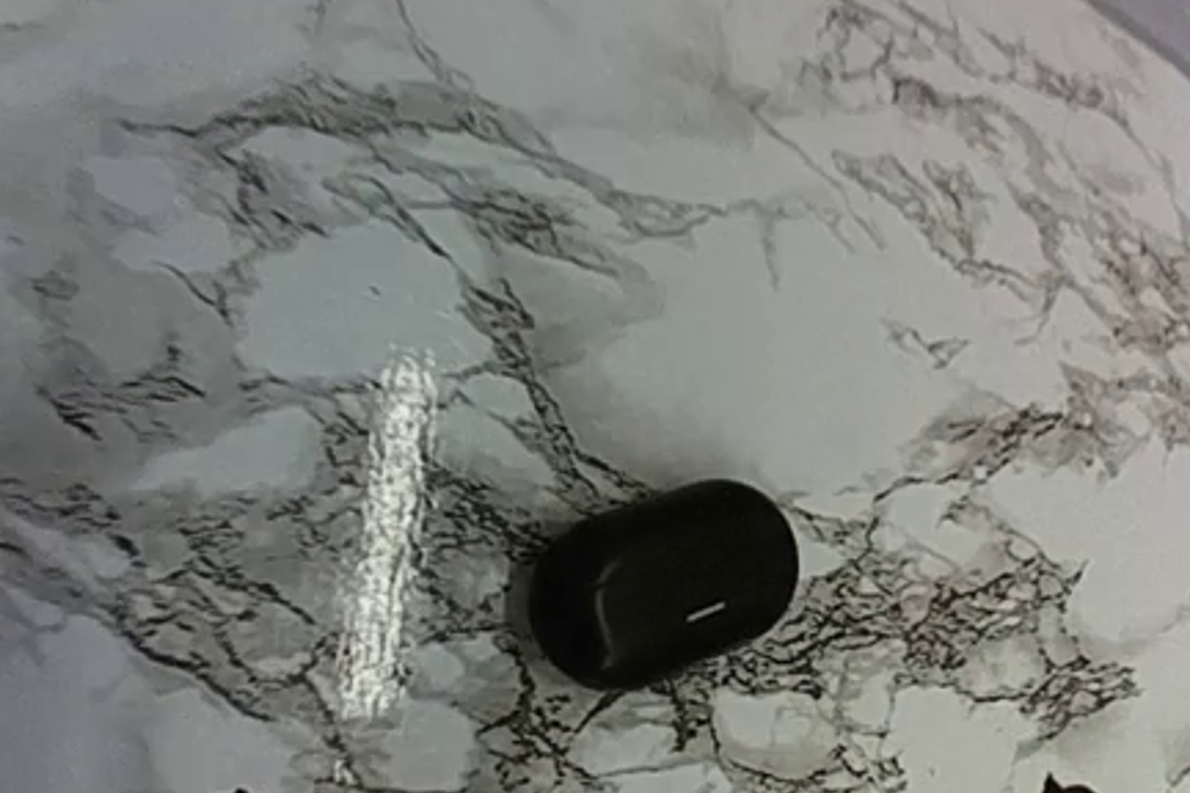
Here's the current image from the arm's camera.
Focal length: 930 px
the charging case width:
38 millimeters
